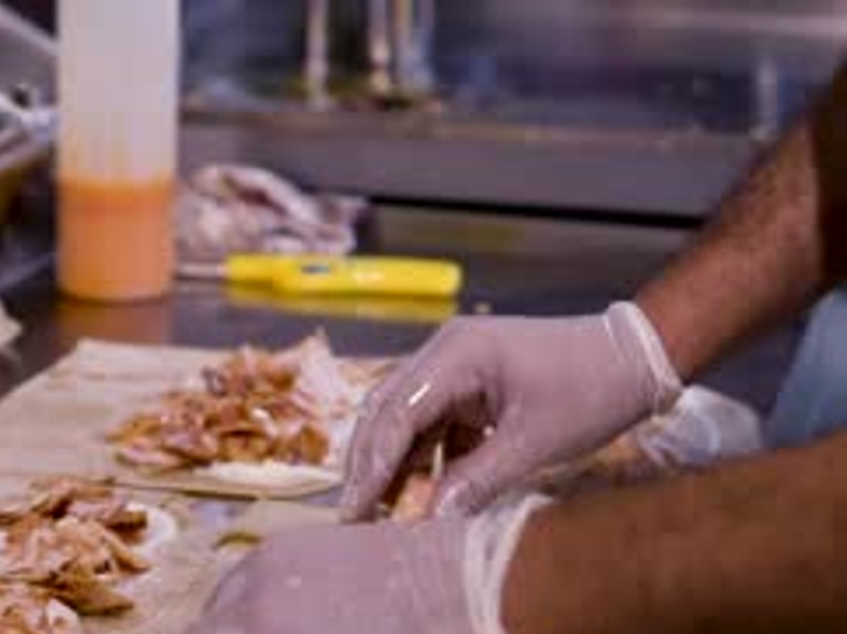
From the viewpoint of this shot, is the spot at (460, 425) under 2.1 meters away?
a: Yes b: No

a

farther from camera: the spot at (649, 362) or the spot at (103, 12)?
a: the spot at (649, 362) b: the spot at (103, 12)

b

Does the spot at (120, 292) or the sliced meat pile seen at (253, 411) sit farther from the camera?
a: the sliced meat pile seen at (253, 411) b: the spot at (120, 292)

b

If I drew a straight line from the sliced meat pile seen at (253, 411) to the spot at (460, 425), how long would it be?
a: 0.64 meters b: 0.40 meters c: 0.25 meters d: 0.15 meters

d

